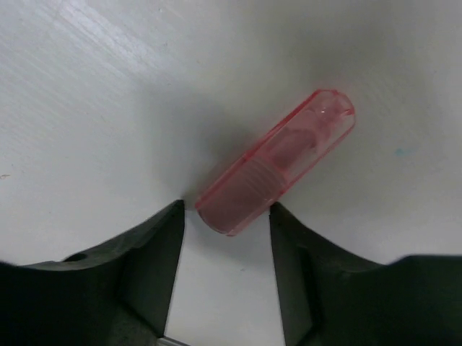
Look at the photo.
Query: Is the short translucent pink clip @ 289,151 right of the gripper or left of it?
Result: Right.
